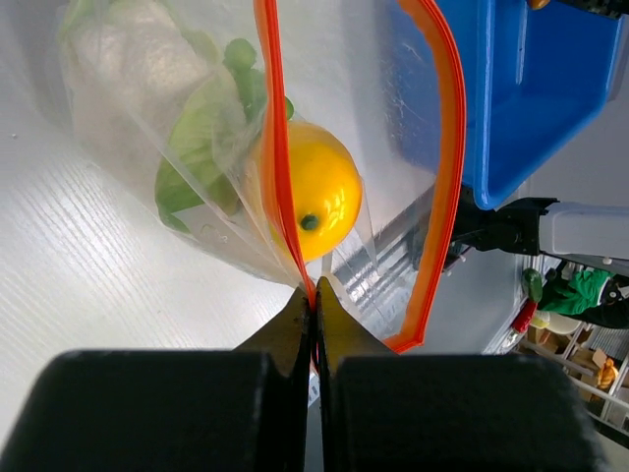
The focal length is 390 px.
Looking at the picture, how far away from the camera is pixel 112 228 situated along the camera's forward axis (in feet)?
0.923

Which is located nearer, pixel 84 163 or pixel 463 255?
pixel 84 163

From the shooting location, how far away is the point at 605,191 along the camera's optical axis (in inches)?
27.52

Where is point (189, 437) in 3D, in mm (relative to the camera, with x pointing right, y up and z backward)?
(-10, -16, -29)

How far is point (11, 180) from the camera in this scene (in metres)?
0.234

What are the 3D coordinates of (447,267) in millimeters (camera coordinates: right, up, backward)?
(222, -59, -648)

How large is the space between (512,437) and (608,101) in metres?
0.787

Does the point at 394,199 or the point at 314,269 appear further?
the point at 394,199

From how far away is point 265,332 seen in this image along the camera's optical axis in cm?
9.2

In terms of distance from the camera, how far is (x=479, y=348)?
88.5 centimetres

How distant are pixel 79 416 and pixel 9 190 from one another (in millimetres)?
270

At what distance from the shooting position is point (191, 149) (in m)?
0.248

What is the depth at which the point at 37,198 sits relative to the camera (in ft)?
0.804

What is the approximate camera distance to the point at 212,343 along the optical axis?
0.371 metres

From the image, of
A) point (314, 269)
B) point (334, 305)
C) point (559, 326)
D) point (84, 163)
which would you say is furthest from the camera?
point (559, 326)

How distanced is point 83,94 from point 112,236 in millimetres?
100

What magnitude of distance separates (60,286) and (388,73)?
0.380 m

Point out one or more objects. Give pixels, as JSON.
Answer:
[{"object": "zipper", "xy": [272, 118]}]
